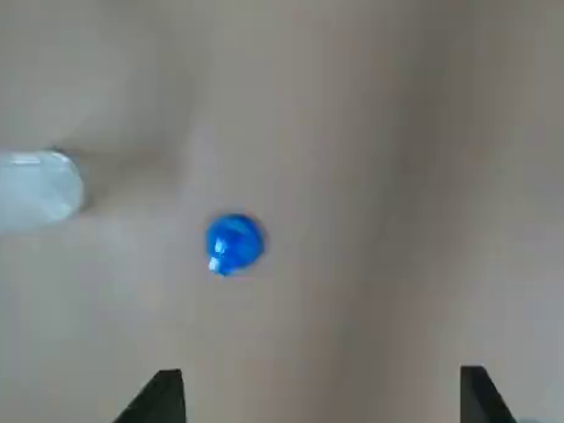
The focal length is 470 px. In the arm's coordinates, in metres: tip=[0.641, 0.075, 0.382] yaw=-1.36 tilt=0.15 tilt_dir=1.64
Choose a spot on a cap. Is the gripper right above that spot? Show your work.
Cap: at (234, 244)
Where the gripper would land: (396, 223)
Offset right in the picture: about -0.183 m
Offset up in the picture: about -0.024 m
Picture right, in the arm's axes = (cos(yaw), sin(yaw)) = (cos(-1.36), sin(-1.36)) = (0.209, -0.978)
Picture up, in the arm's axes = (-sin(yaw), cos(yaw)) = (0.978, 0.209)
Move = offset right * picture right + offset up * picture up = -0.183 * (0.209, -0.978) + (-0.024) * (0.978, 0.209) = (-0.062, 0.174) m
Goal = tip + move = (0.641, 0.075) + (-0.062, 0.174) = (0.579, 0.249) m
Length of the move = sqrt((-0.062)^2 + 0.174^2) = 0.185 m
Lined up (within 0.02 m)? 0.185 >= 0.02, so no
